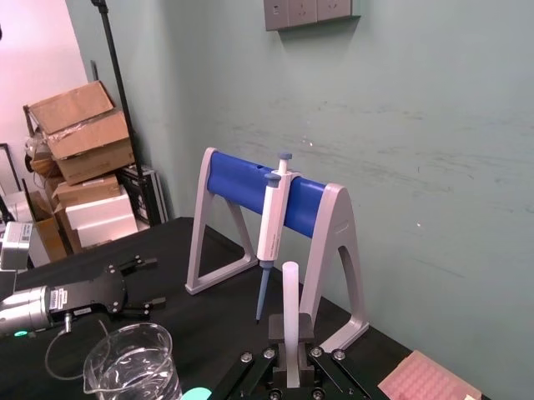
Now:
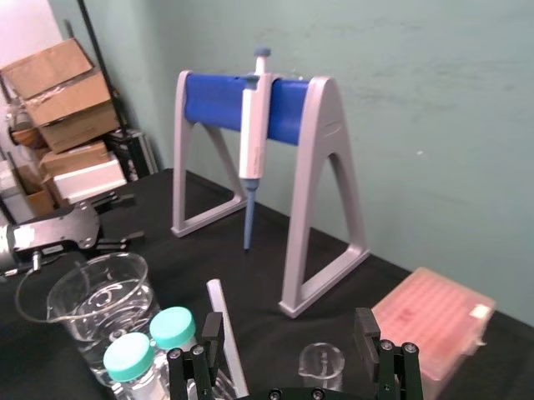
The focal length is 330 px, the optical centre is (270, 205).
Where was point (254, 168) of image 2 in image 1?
[270, 252]
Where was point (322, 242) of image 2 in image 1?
[324, 310]
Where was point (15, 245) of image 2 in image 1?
[50, 306]
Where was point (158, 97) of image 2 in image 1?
[174, 140]
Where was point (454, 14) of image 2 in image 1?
[451, 113]
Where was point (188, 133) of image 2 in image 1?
[208, 201]
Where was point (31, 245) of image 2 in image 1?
[64, 307]
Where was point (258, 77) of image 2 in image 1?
[280, 177]
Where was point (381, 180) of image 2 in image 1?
[382, 245]
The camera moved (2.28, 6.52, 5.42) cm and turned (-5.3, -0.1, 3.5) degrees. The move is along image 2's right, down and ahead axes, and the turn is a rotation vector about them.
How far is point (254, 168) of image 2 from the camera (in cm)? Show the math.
Same point in image 1: (270, 252)
Lens distortion: small
Without the rotation = (270, 252) rotated by (5.3, 0.1, -3.5) degrees = (272, 221)
Shift in y = 221 - 168 = 53 px
Pixels from centre = 221 - 205 = 16 px
Depth = (focal length * move down - pixels from centre * move ahead) / shift = (330 * 6.52 - 16 * 5.42) / 53 = (2151.6 - 86.72) / 53 = 2064.88 / 53 = 39.0 cm
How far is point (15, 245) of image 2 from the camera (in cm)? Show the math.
Same point in image 1: (50, 306)
Lens distortion: small
Without the rotation = (50, 306) rotated by (5.3, 0.1, -3.5) degrees = (62, 286)
Shift in x = 62 - 15 = 47 px
Pixels from centre = 62 - 270 = -208 px
Depth = (focal length * move right - pixels from centre * move ahead) / shift = (330 * 2.28 - (-208) * 5.42) / 47 = (752.4 - (-1127.36)) / 47 = 1879.76 / 47 = 40.0 cm
